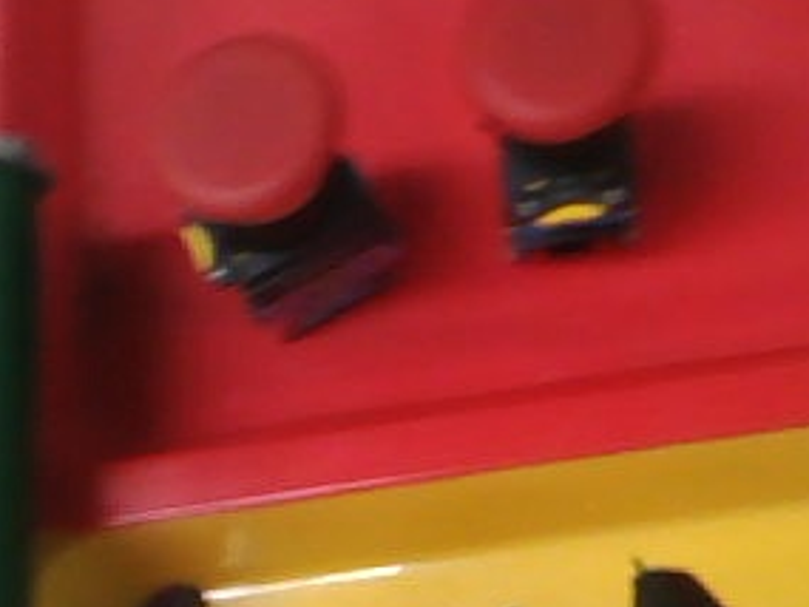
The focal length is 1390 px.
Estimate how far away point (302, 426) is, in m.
0.32
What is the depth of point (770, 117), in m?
0.34
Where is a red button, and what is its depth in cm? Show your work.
Pixel: (563, 35)
Edge pixels: (467, 61), (656, 34)
Size in the image = √((656 − 467)² + (61 − 34)²) = 191 px
Physical size ≈ 3.6 cm
Depth = focal length × physical size ÷ size in the image = 1390 × 3.6 ÷ 191 = 26.2 cm
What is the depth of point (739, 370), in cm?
28.6
